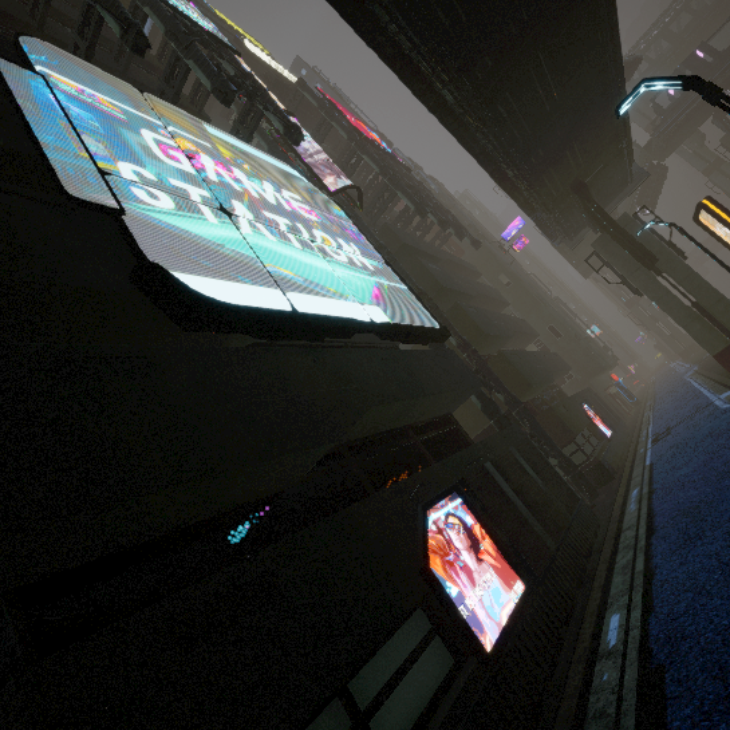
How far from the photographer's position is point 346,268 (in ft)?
38.6

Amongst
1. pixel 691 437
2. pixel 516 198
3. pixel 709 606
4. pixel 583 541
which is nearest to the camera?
pixel 709 606

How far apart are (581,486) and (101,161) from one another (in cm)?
1591

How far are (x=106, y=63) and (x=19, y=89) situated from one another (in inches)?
351

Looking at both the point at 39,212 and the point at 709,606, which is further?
the point at 39,212

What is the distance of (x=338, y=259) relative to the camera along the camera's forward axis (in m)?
11.9

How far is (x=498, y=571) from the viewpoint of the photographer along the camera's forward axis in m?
6.98

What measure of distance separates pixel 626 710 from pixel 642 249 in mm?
21859

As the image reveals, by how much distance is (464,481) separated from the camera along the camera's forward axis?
316 inches

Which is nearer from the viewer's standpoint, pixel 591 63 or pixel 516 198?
pixel 591 63

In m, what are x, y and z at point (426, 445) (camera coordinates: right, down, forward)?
(1.64, 2.14, 11.23)

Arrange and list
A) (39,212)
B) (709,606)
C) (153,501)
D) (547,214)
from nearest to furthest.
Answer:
(153,501)
(709,606)
(39,212)
(547,214)

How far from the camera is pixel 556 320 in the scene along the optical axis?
110ft

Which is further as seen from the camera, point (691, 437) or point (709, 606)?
point (691, 437)

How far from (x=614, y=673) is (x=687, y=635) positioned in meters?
1.01

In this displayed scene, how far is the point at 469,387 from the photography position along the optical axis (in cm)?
1229

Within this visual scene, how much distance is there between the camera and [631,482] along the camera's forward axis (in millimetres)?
13628

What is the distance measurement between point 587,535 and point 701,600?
17.1 ft

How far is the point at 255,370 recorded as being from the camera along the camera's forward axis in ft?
21.9

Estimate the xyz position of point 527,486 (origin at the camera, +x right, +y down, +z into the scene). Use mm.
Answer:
(3843, 2896, 9906)

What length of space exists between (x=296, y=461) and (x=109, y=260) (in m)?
3.95

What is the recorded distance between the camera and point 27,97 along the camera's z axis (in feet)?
25.6

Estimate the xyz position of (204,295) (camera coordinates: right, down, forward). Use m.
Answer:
(-2.39, -1.03, 6.54)
